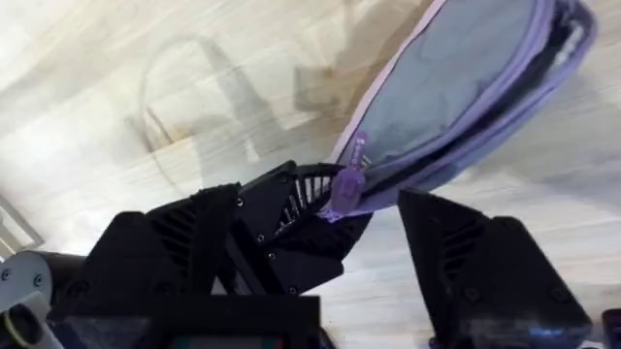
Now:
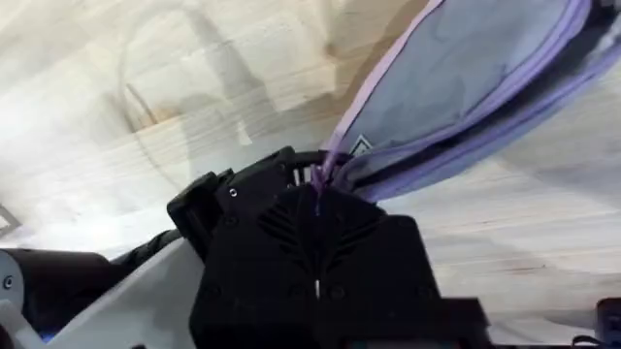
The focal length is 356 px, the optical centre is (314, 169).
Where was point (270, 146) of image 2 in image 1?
[276, 162]
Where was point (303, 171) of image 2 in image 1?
[304, 182]
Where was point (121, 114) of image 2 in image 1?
[140, 136]
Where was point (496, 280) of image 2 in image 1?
hidden
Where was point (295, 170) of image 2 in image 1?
[296, 181]
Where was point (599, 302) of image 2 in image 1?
[603, 314]
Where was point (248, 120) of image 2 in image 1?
[256, 138]
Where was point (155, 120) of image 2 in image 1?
[171, 140]
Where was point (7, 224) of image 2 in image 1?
[32, 241]
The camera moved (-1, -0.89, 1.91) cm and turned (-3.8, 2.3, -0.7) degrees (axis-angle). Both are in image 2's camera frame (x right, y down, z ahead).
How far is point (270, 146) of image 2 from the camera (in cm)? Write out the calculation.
In image 1: (276, 162)
Lens distortion: small
Corrected for the turn = (276, 162) rotated by (3.8, -2.3, 0.7) degrees = (262, 138)
Disparity in x = 262 - 270 = -8 px, too small to triangulate
Depth by eye ≈ 33.7 cm
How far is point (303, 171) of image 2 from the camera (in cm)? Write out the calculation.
In image 1: (304, 182)
Lens distortion: small
Corrected for the turn = (304, 182) rotated by (3.8, -2.3, 0.7) degrees = (290, 158)
Disparity in x = 290 - 303 = -13 px
Pixels from centre = 290 - 314 = -24 px
Depth = (focal length × move right - pixels from centre × move ahead) / disparity = (356 × (-1) - (-24) × 1.91) / (-13) = (-356 - (-45.84)) / (-13) = -310.16 / (-13) = 23.9 cm
